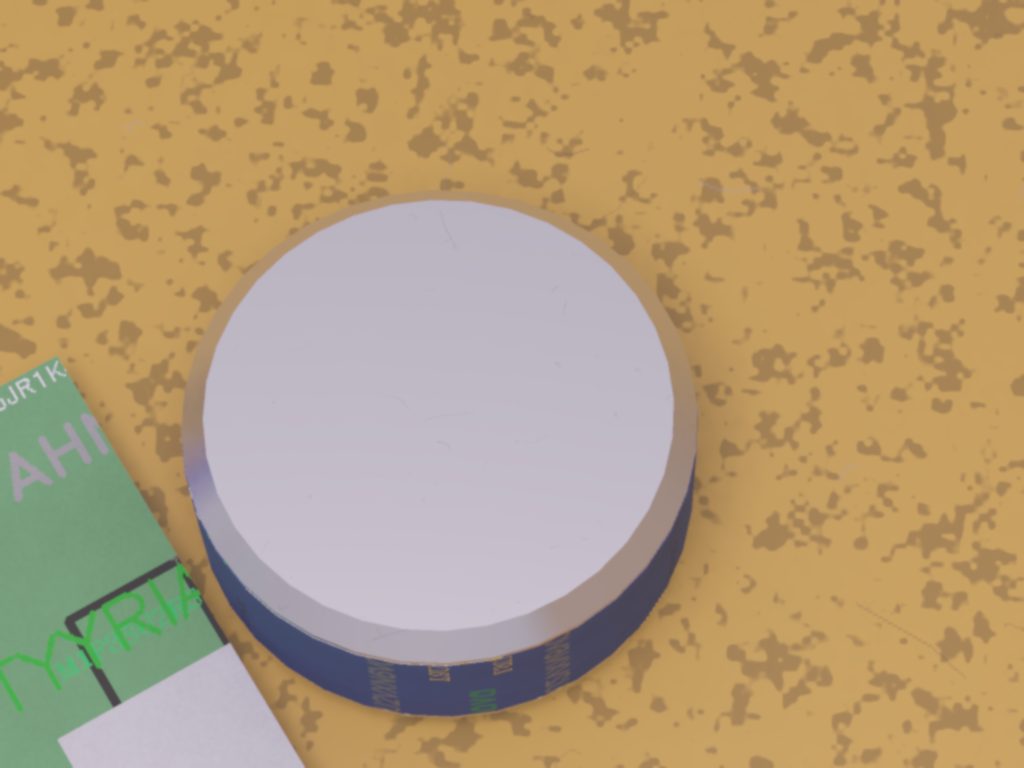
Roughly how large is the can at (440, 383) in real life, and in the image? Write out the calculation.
Real size ≈ 8.8 cm
Edges: (430, 716), (446, 191)
Size in the image = sqrt((446 - 430)^2 + (716 - 191)^2) = 525 px
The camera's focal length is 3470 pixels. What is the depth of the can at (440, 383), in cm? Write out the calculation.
Depth = focal length * real size / size in the image = 3470 * 8.8 / 525 = 58.2 cm
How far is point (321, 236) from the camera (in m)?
0.580
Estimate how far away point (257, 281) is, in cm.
57.7
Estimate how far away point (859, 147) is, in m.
0.625
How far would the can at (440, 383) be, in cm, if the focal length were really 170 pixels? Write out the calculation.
Depth = focal length * real size / size in the image = 170 * 8.8 / 525 = 2.8 cm
